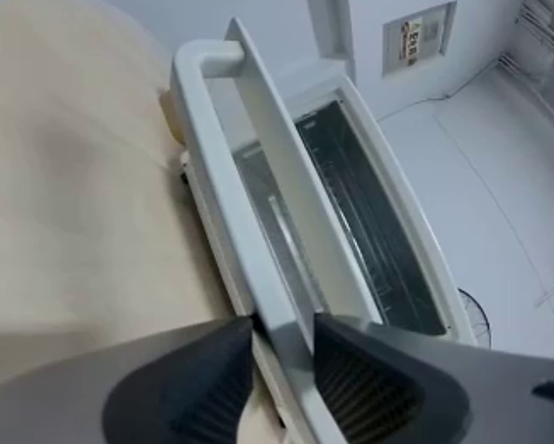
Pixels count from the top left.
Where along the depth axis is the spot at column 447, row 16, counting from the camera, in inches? 40.7 inches
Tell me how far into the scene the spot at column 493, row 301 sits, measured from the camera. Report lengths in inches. 51.7 inches
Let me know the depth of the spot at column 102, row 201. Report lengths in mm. 189 millimeters
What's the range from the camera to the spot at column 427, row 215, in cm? 154.8 centimeters
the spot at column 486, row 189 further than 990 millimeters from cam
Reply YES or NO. YES
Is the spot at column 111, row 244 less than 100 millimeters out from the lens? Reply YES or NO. NO
